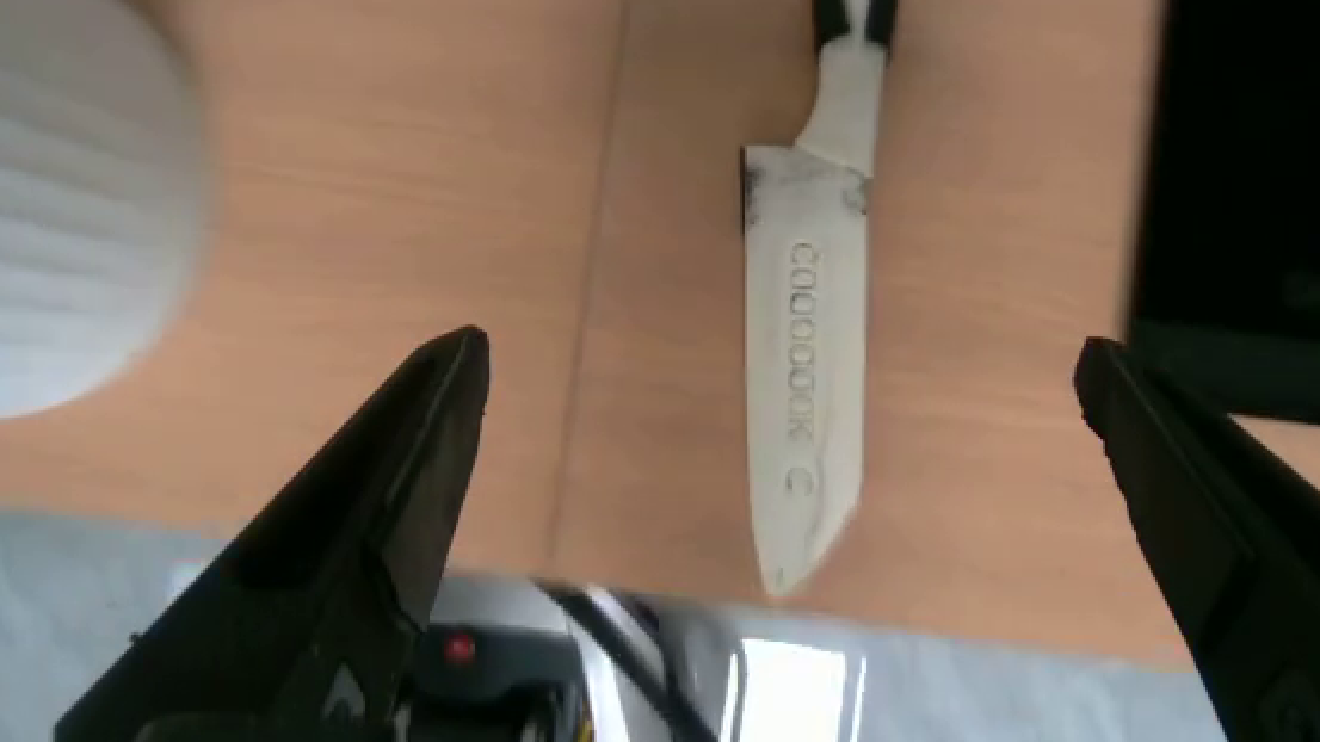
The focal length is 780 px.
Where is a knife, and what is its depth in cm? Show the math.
Pixel: (807, 177)
Opposite edges: (746, 265), (865, 274)
Size in pixels = √((865 − 746)² + (274 − 265)²) = 119 px
Actual size ≈ 4.3 cm
Depth = focal length × actual size / size in pixels = 780 × 4.3 / 119 = 28.2 cm
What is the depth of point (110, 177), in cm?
26.5
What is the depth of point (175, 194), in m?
0.286
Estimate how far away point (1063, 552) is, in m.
0.285
